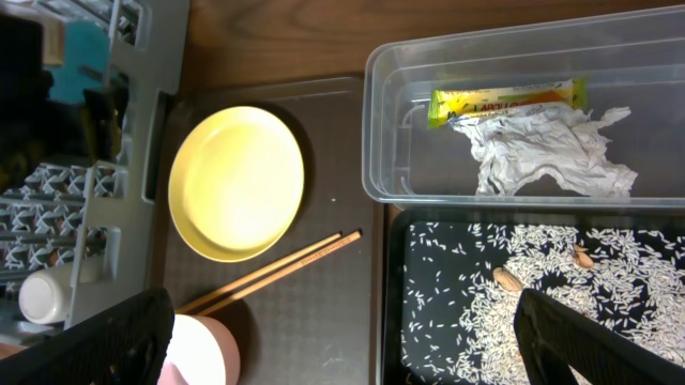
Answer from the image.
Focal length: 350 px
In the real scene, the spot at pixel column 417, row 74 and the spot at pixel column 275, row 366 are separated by 33.5 centimeters, point to point.
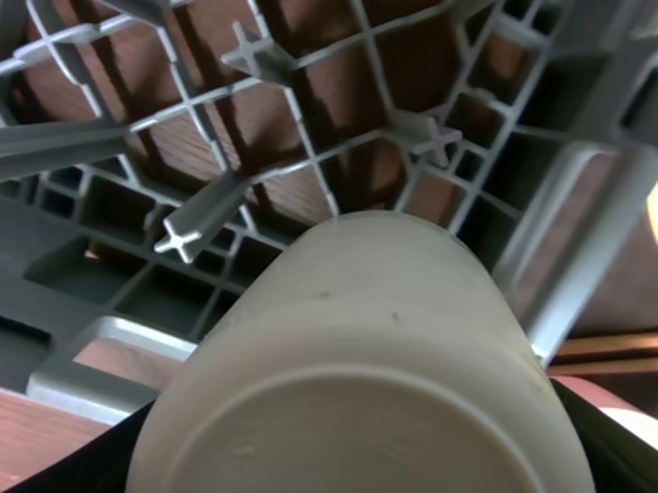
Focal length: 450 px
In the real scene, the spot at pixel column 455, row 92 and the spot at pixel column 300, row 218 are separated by 8.8 centimeters, point to point.
